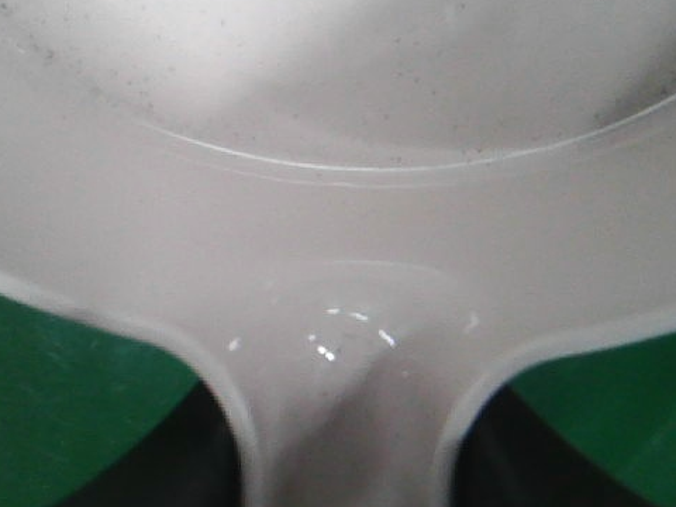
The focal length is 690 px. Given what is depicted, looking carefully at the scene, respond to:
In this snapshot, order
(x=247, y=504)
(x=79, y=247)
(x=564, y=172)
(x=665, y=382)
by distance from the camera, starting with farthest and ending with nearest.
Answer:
(x=665, y=382) > (x=564, y=172) > (x=79, y=247) > (x=247, y=504)

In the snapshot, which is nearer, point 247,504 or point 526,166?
point 247,504

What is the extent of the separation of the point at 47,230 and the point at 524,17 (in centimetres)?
9.4

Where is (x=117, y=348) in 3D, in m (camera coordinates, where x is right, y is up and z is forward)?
(-0.060, -0.026, 0.195)

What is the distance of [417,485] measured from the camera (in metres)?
0.09

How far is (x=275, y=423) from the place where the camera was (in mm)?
92

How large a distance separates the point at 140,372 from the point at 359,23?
0.382ft

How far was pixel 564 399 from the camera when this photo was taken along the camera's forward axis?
7.61 inches

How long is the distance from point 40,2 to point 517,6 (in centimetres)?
9.5

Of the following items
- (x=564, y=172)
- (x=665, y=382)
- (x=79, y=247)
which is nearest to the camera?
(x=79, y=247)

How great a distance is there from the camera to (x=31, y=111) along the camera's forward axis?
0.12 meters

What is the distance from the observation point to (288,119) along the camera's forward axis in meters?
0.14

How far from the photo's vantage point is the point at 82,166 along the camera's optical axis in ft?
0.40

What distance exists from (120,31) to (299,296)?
2.74 inches

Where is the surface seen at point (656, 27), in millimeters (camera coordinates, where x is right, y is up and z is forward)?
(59, 42, 127)

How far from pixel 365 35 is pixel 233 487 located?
0.297ft

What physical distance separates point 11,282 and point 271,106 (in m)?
0.06

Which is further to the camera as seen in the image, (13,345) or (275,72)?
(13,345)

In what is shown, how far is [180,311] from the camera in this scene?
0.11m

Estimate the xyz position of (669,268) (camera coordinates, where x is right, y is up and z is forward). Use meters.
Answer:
(0.049, -0.002, 0.104)

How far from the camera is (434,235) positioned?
0.406ft

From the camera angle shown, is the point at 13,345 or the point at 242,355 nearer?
the point at 242,355

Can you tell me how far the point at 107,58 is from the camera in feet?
0.47
